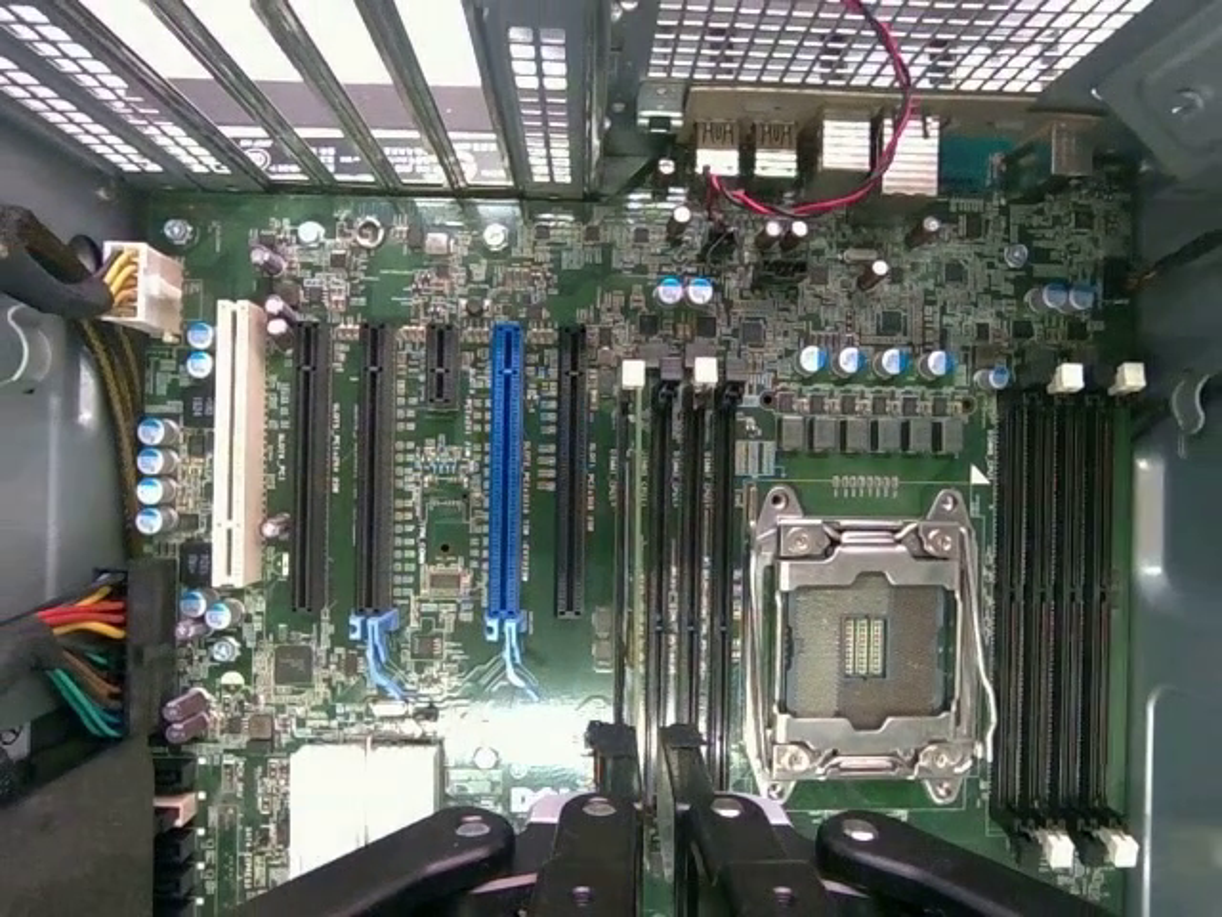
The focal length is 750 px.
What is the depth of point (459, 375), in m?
0.240
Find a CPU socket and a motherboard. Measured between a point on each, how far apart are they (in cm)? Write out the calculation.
CPU socket: pixel (863, 644), depth ≈ 24.2 cm
Motherboard: pixel (516, 472), depth ≈ 23.6 cm
Gap across the image ≈ 12.4 cm
Depth gap = 24.2 − 23.6 = 0.6 cm
Total distance = √(gap across the image² + depth gap²) = √(12.4² + 0.6²) = 12.4 cm
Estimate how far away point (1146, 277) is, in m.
0.239
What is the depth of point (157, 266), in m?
0.221
